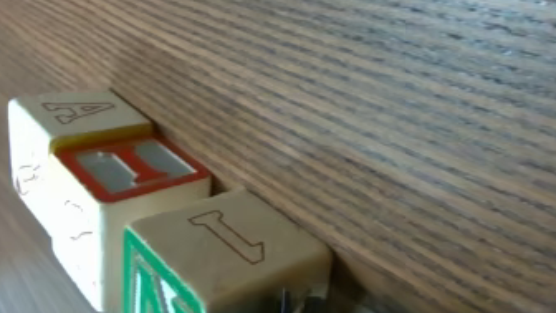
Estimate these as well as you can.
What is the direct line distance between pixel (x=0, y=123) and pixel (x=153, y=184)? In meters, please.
0.188 m.

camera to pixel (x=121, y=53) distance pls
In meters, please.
0.158 m.

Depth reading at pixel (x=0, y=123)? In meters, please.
0.274 m.

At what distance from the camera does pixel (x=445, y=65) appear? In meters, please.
0.079 m.

